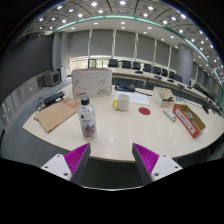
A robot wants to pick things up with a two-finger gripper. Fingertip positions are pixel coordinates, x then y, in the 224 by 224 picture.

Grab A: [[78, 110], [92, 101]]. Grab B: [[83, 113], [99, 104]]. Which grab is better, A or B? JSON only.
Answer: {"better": "A", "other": "misses"}

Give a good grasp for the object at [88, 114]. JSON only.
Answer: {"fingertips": [[75, 108], [96, 104]]}

